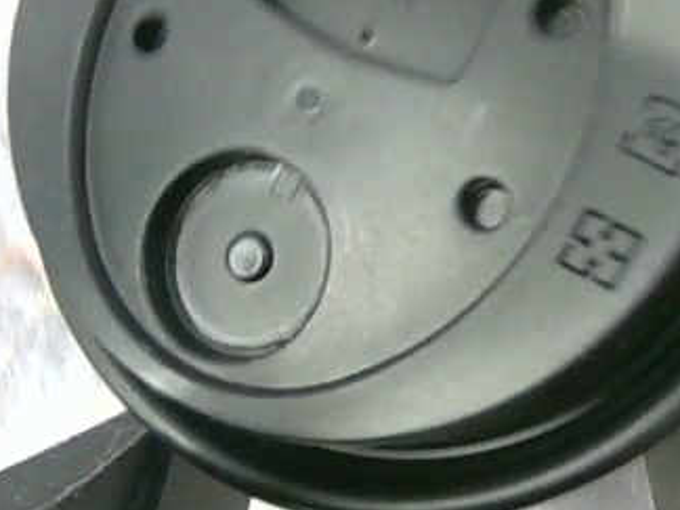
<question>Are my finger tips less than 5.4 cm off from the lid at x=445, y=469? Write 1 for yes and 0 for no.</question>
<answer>0</answer>
